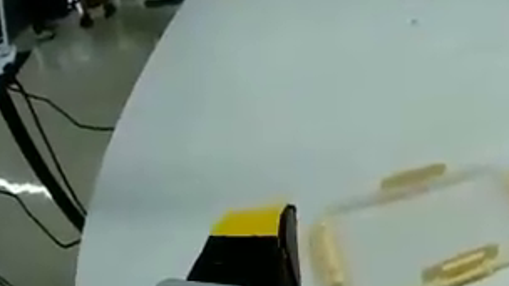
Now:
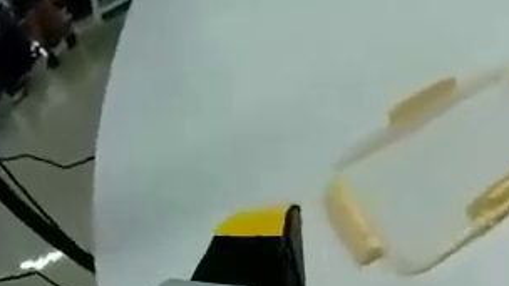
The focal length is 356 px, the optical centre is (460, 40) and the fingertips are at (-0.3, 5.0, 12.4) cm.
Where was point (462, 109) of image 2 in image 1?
[444, 193]
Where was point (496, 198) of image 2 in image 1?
[449, 270]
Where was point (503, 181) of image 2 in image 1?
[458, 258]
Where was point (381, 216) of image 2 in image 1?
[350, 260]
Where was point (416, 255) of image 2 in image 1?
out of view
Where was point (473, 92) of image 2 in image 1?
[457, 181]
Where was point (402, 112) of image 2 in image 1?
[393, 183]
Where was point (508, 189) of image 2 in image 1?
[460, 266]
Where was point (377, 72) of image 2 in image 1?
[381, 143]
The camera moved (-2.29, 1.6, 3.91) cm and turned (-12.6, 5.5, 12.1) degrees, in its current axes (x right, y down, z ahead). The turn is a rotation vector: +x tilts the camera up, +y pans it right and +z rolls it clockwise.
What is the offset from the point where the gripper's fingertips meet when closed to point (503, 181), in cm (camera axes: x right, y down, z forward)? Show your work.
Match in image 1: (458, 258)
Lens distortion: too large to triangulate
Depth ≈ 20.4 cm
Right of the camera ≈ 2.6 cm
Down from the camera ≈ 8.6 cm
From the fingertips = (right, down, depth) - fingertips = (2.6, 8.6, 20.4) - (-0.3, 5.0, 12.4) = (2.9, 3.6, 8.0) cm
Between the fingers? no
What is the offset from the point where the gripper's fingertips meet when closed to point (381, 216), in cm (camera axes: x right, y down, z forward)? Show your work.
Match in image 1: (350, 260)
Lens distortion: too large to triangulate
Depth ≈ 21.9 cm
Right of the camera ≈ -5.5 cm
Down from the camera ≈ 12.1 cm
From the fingertips = (right, down, depth) - fingertips = (-5.5, 12.1, 21.9) - (-0.3, 5.0, 12.4) = (-5.2, 7.1, 9.5) cm
Between the fingers? no
